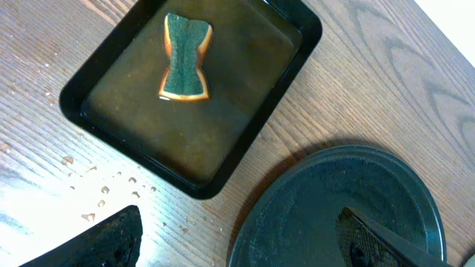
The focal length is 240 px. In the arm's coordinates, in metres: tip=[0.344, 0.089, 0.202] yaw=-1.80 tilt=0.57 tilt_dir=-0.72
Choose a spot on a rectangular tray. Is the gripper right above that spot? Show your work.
Rectangular tray: at (187, 139)
Where the gripper would land: (189, 167)
Error right in the picture ≈ -0.003 m
Error up in the picture ≈ 0.033 m
Picture right, in the arm's axes = (cos(yaw), sin(yaw)) = (cos(-1.80), sin(-1.80)) = (-0.227, -0.974)
Picture up, in the arm's axes = (-sin(yaw), cos(yaw)) = (0.974, -0.227)
Move = error right × picture right + error up × picture up = -0.003 × (-0.227, -0.974) + 0.033 × (0.974, -0.227) = (0.033, -0.005) m
Goal = tip + move = (0.344, 0.089) + (0.033, -0.005) = (0.377, 0.084) m
Distance to move = √(0.033² + (-0.005)²) = 0.033 m
Lined up (within 0.02 m)? 0.033 ≥ 0.02, so no
